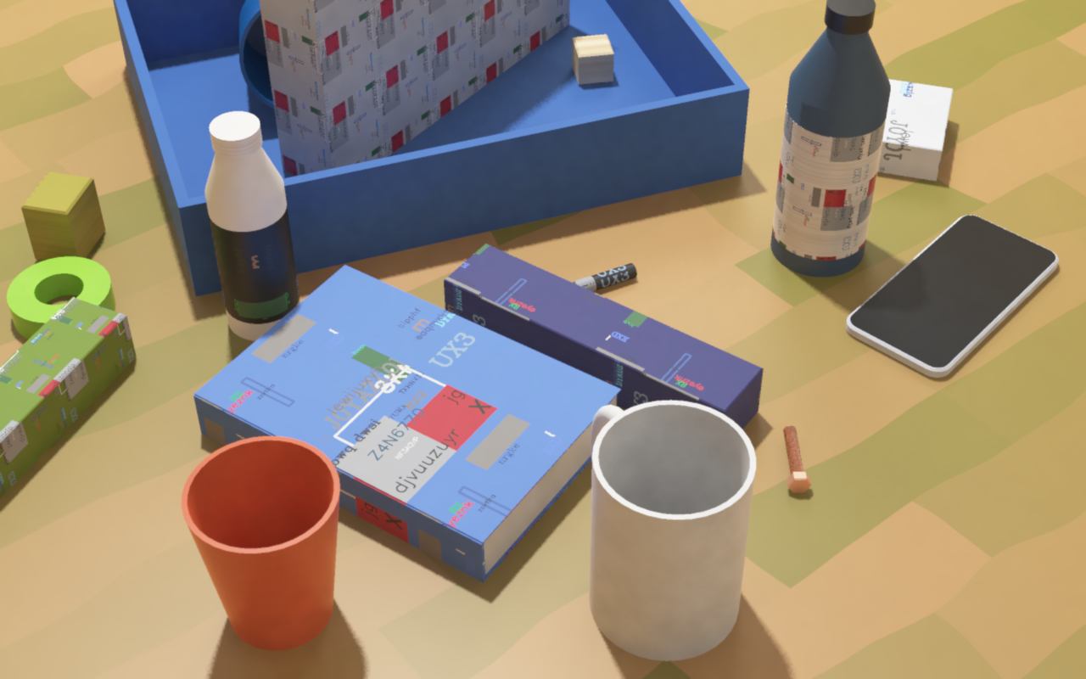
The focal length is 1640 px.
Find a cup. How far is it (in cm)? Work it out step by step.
Location: (262, 513)
Edges: (252, 645), (264, 436)
Size in pixels = sqrt((264 - 252)**2 + (645 - 436)**2) = 209 px
Real size ~ 11.3 cm
Depth = focal length * real size / size in pixels = 1640 * 11.3 / 209 = 88.7 cm
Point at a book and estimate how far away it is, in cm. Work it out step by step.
Location: (415, 416)
Edges: (264, 333), (563, 491)
Size in pixels = sqrt((563 - 264)**2 + (491 - 333)**2) = 338 px
Real size ~ 21.4 cm
Depth = focal length * real size / size in pixels = 1640 * 21.4 / 338 = 103.8 cm
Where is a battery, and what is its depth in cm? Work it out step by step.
Location: (608, 277)
Edges: (583, 286), (635, 269)
Size in pixels = sqrt((635 - 583)**2 + (286 - 269)**2) = 55 px
Real size ~ 3.9 cm
Depth = focal length * real size / size in pixels = 1640 * 3.9 / 55 = 116.3 cm
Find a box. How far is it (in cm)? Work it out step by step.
Location: (600, 336)
Edges: (447, 277), (754, 415)
Size in pixels = sqrt((754 - 447)**2 + (415 - 277)**2) = 337 px
Real size ~ 21.5 cm
Depth = focal length * real size / size in pixels = 1640 * 21.5 / 337 = 104.6 cm
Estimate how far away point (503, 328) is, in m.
1.045
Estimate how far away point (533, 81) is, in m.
1.283
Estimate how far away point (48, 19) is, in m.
1.359
